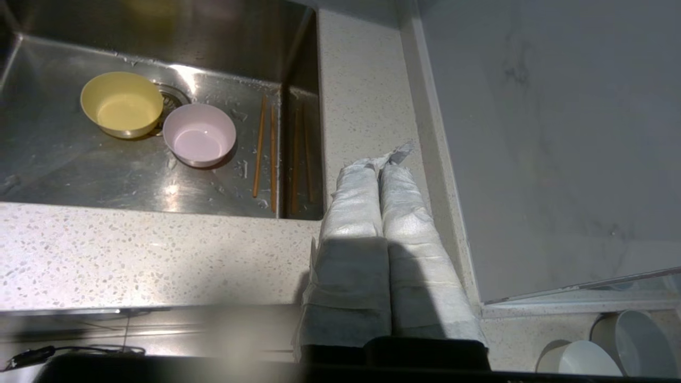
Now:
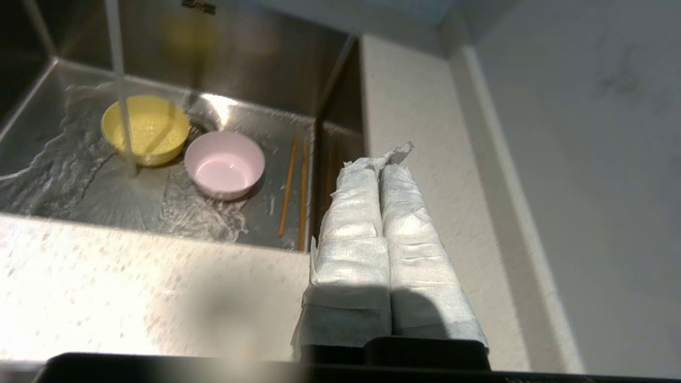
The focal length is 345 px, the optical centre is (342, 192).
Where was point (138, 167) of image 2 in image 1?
[120, 140]
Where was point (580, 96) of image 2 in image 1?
[493, 80]
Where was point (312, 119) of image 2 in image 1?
[278, 85]
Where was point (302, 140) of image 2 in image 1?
[270, 106]
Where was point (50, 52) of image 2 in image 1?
[14, 28]
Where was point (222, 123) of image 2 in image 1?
[193, 93]
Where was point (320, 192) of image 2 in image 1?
[288, 155]
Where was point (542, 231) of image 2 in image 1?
[461, 191]
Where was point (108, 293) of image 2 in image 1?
[122, 259]
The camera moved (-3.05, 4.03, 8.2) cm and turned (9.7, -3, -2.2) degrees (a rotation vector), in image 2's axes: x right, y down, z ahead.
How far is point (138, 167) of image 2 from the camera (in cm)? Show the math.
Same point in image 1: (120, 140)
Lens distortion: small
Without the rotation = (120, 140) rotated by (-9.7, 3, 2.2) degrees = (148, 192)
Shift in y = 192 - 167 = 25 px
Pixels from centre = 192 - 192 = 0 px
Depth = (focal length · move down - pixels from centre · move ahead) / shift = (345 · 4.03 - 0 · 8.2) / 25 = (1390.35 - 0) / 25 = 1390.35 / 25 = 55.6 cm
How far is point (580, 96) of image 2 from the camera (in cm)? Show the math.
Same point in image 1: (493, 80)
Lens distortion: small
Without the rotation = (493, 80) rotated by (-9.7, 3, 2.2) degrees = (512, 146)
Shift in x = 512 - 580 = -68 px
Pixels from centre = 512 - 342 = 170 px
Depth = (focal length · move right - pixels from centre · move ahead) / shift = (345 · (-3.05) - 170 · 8.2) / (-68) = (-1052.25 - 1394) / (-68) = -2446.25 / (-68) = 36.0 cm
